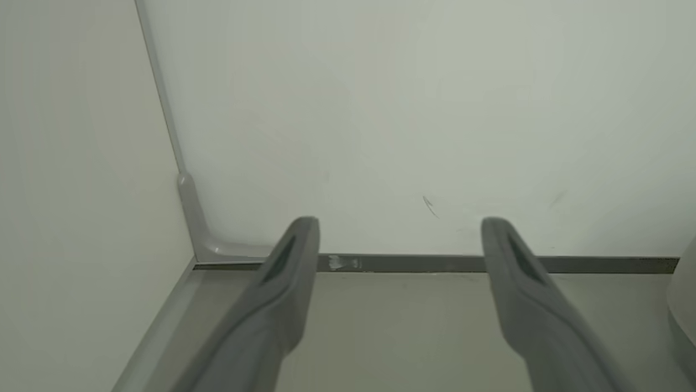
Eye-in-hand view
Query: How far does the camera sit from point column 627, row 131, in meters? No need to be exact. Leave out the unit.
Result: 0.72
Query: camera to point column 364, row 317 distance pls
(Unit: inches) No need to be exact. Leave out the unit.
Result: 33
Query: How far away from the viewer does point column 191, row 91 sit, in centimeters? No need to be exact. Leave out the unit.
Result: 80
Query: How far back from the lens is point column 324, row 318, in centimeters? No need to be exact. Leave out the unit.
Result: 84
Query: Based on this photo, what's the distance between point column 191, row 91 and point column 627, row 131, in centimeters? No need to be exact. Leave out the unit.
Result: 83
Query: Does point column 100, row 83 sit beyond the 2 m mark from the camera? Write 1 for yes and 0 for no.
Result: 0
